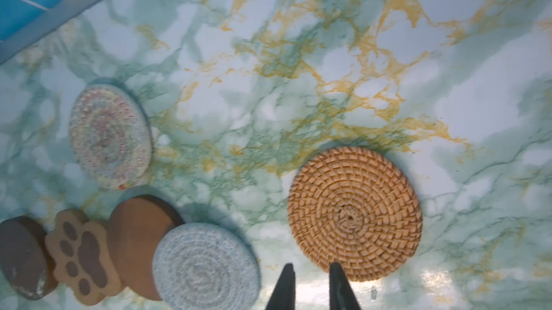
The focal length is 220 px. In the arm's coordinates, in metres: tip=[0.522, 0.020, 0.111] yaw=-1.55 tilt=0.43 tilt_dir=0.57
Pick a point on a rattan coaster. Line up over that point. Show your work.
Rattan coaster: at (353, 204)
Where the gripper would land: (332, 205)
Offset right in the image ~ 0.017 m
Offset up in the image ~ 0.003 m
Image right, in the arm's axes = (cos(yaw), sin(yaw)) = (cos(-1.55), sin(-1.55)) = (0.021, -1.000)
Image up, in the arm's axes = (-sin(yaw), cos(yaw)) = (1.000, 0.021)
Move = offset right * image right + offset up * image up = 0.017 * (0.021, -1.000) + 0.003 * (1.000, 0.021) = (0.003, -0.017) m
Target = tip + move = (0.522, 0.020) + (0.003, -0.017) = (0.525, 0.003) m
Length of the move = sqrt(0.003**2 + (-0.017)**2) = 0.017 m
Lined up already (within 0.02 m)? 0.017 < 0.02, so yes
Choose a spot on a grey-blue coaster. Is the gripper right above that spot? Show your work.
Grey-blue coaster: at (205, 266)
Where the gripper would land: (332, 205)
Offset right in the image ~ -0.120 m
Offset up in the image ~ -0.067 m
Image right, in the arm's axes = (cos(yaw), sin(yaw)) = (cos(-1.55), sin(-1.55)) = (0.021, -1.000)
Image up, in the arm's axes = (-sin(yaw), cos(yaw)) = (1.000, 0.021)
Move = offset right * image right + offset up * image up = -0.120 * (0.021, -1.000) + (-0.067) * (1.000, 0.021) = (-0.070, 0.119) m
Target = tip + move = (0.522, 0.020) + (-0.070, 0.119) = (0.452, 0.139) m
Length of the move = sqrt((-0.070)**2 + 0.119**2) = 0.138 m
Lined up (within 0.02 m)? 0.138 >= 0.02, so no
